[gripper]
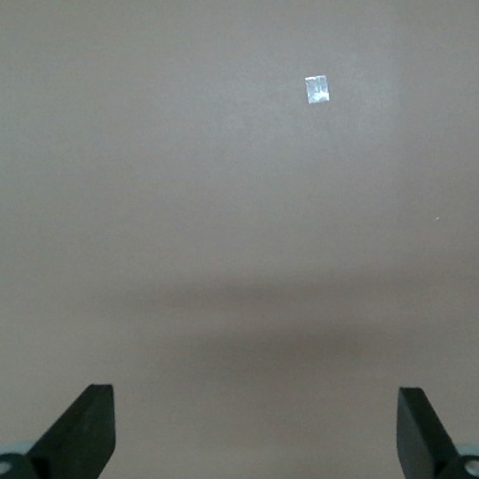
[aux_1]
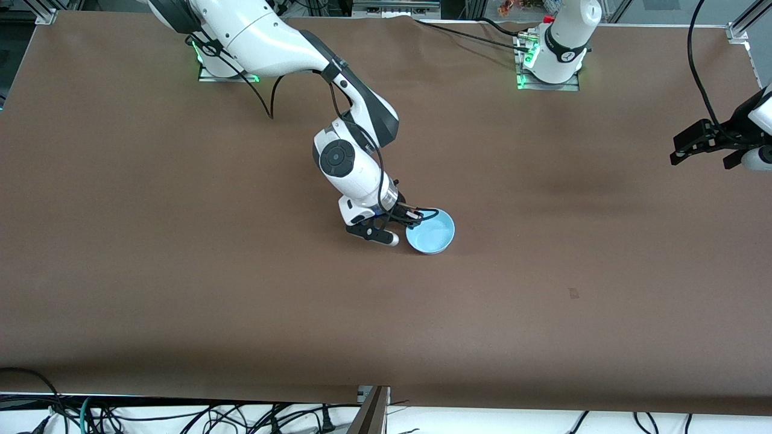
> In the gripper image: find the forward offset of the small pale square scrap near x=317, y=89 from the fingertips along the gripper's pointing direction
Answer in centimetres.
The small pale square scrap near x=317, y=89 is 41.2 centimeters ahead.
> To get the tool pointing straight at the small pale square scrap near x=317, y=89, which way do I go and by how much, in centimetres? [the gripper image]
Move the gripper 4.3 centimeters right and 17.2 centimeters up.
